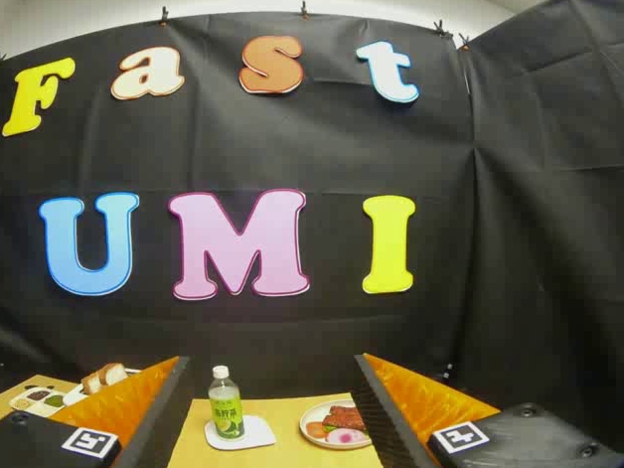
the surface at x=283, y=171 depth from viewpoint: 0.844 m.
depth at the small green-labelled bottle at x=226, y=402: 0.523 m.
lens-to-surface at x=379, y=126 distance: 0.905 m.
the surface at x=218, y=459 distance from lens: 0.458 m.
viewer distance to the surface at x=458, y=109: 0.973 m.
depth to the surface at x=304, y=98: 0.863 m.
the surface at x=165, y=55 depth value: 0.786 m.
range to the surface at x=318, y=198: 0.860 m.
